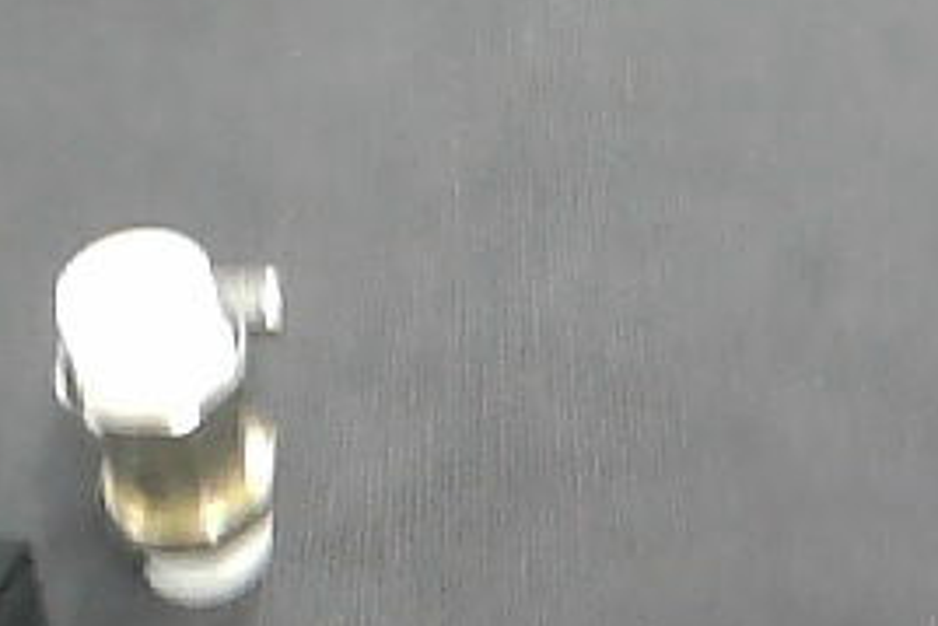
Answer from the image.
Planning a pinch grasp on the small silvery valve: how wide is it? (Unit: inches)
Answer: 1.6 inches
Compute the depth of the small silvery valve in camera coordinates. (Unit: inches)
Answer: 14.1 inches
